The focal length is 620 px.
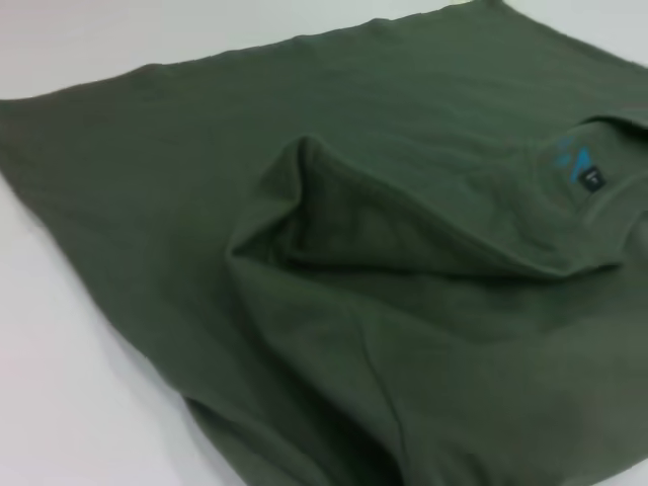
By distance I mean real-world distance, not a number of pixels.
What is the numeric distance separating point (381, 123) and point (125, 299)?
0.23m

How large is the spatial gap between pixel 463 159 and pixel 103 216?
22.7 cm

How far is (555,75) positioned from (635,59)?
0.11m

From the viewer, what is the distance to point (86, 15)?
56.4cm

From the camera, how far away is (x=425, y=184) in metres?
0.38

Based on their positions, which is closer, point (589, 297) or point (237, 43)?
point (589, 297)

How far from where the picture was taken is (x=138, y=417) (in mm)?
247

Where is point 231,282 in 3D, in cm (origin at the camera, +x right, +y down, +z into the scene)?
(-4.2, 1.8, 30.3)

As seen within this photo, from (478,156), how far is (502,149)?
0.02 meters

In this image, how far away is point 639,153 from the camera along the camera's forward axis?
0.41 metres

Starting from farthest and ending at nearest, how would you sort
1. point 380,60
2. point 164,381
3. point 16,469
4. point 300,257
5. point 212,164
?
1. point 380,60
2. point 212,164
3. point 300,257
4. point 164,381
5. point 16,469

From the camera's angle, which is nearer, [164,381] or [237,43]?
[164,381]

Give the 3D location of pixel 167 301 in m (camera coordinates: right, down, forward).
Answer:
(-0.072, 0.026, 0.297)

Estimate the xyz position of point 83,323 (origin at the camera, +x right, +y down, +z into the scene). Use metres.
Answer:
(-0.106, 0.035, 0.283)

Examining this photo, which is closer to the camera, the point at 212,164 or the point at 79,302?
the point at 79,302

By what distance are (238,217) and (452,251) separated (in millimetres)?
118

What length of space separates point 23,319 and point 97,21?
1.194ft

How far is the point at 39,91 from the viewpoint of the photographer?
447 mm

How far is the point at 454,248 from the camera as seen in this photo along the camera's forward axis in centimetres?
31.4

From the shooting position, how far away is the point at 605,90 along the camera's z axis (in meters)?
0.51

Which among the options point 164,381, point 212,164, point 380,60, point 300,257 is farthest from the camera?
point 380,60

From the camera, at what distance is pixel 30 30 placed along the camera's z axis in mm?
530

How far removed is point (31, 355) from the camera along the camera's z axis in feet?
0.88
